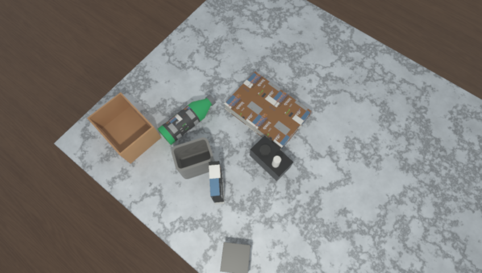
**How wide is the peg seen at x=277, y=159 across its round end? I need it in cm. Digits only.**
1.8

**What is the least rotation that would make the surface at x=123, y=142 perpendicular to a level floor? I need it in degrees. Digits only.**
90

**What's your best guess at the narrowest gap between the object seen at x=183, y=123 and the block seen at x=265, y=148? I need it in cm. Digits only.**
15.7

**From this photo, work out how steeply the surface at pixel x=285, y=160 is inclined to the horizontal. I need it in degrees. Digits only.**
0

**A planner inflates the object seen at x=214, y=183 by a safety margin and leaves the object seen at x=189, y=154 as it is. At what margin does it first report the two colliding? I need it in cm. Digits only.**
1.1

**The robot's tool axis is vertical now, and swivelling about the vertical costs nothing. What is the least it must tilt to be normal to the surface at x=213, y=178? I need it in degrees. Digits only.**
0

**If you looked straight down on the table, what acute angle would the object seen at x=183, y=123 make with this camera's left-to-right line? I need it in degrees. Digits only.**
43

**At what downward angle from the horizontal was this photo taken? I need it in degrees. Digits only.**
69

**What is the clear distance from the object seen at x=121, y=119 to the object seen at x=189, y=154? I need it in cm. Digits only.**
7.9

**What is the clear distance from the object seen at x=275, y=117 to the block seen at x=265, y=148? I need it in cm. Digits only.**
0.9

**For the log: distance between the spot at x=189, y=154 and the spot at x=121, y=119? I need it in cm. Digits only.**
22.3

